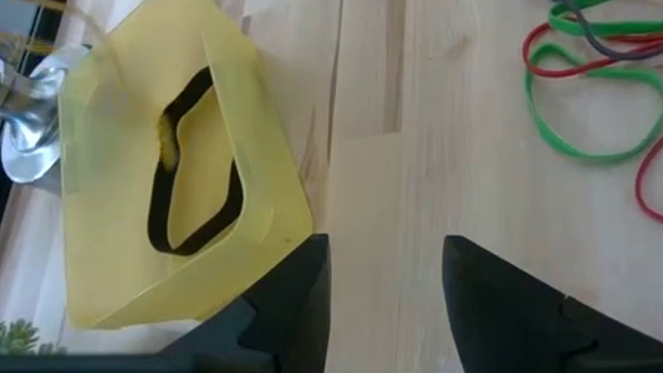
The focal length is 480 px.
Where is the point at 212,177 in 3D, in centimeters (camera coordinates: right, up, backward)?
(-7.7, 0.6, -31.3)

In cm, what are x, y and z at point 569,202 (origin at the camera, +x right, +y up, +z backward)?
(10.1, -0.7, -19.9)

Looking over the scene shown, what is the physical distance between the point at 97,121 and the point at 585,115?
0.307 metres

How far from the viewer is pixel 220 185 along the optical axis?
1.008 feet

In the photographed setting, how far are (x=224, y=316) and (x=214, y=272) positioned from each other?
0.167 m

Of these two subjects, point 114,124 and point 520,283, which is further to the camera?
point 114,124

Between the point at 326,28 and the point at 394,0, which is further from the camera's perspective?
the point at 326,28

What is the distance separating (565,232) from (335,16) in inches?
7.47

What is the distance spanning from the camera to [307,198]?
27.2cm

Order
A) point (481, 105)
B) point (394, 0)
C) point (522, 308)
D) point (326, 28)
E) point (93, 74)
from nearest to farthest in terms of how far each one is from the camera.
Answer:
point (522, 308)
point (481, 105)
point (394, 0)
point (326, 28)
point (93, 74)

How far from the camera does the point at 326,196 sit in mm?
266

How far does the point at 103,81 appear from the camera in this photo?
33.5 cm

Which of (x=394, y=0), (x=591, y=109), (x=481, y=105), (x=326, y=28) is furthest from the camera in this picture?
(x=326, y=28)

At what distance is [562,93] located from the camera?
0.697 ft

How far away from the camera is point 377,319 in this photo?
23.0 centimetres

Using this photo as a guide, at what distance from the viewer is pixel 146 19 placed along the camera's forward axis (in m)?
0.308

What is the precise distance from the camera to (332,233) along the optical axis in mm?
258

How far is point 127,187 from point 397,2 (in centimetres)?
21.4

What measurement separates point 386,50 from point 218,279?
0.155m

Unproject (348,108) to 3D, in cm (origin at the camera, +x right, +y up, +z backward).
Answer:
(1.0, 4.5, -27.5)

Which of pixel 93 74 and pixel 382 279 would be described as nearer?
pixel 382 279

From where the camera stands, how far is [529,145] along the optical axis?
0.702ft

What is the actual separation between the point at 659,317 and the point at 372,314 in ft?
0.389
